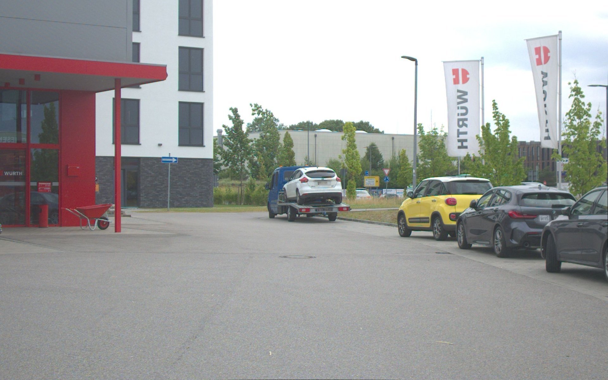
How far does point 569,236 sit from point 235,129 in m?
56.9

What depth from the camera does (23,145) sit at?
102 ft

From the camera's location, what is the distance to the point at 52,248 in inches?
864

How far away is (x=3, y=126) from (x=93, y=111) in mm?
2758

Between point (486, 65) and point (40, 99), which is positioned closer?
point (40, 99)

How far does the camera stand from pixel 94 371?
841 centimetres

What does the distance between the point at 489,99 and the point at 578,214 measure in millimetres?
27321

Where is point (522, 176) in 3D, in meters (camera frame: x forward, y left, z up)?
(39.68, -8.08, 0.37)

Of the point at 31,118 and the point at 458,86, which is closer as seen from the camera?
the point at 31,118

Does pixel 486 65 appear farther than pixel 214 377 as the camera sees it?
Yes

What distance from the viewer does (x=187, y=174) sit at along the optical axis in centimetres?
6279

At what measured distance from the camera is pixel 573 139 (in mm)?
33472

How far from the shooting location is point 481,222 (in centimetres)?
2320

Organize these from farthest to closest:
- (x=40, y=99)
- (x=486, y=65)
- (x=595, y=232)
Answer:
(x=486, y=65) → (x=40, y=99) → (x=595, y=232)

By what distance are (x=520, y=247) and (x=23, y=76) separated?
14157 millimetres

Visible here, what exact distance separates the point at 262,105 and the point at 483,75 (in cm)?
2566

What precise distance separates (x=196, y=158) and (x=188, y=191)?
199 centimetres

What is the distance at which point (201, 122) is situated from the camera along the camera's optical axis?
208 feet

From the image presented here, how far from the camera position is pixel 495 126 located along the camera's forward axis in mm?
39910

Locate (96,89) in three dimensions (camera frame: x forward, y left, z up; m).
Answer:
(32.25, 6.10, 2.85)

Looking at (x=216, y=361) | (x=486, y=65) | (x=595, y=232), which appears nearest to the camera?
(x=216, y=361)

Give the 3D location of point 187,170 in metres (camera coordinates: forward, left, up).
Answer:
(62.78, 6.61, 0.90)

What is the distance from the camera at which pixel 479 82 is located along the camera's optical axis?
44.4 m
